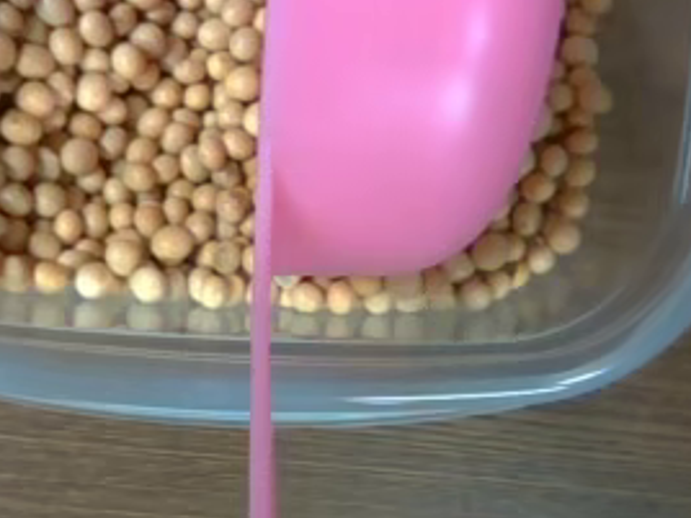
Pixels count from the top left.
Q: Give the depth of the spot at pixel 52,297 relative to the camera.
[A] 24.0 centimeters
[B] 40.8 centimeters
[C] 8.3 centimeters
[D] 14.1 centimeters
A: D
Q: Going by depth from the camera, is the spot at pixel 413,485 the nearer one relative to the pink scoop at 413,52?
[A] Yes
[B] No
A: B
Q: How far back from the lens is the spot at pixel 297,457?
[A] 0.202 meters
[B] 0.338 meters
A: A
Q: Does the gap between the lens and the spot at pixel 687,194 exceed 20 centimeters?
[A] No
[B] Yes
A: A
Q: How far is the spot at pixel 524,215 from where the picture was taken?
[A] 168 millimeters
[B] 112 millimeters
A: A
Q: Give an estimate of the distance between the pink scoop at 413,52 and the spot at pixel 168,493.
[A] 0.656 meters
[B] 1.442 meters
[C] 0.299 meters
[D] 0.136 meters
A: D
